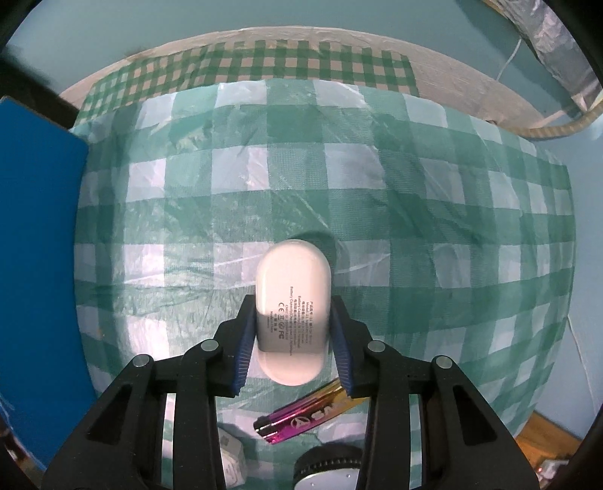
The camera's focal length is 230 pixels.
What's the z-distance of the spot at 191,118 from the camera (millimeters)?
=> 131 mm
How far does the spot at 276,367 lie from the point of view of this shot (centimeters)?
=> 10.5 cm
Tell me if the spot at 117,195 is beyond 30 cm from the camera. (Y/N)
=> N
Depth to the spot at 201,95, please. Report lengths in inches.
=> 5.2 in
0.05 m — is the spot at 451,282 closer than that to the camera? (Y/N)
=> N
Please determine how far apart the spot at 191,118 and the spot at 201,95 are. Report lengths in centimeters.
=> 2.0 cm
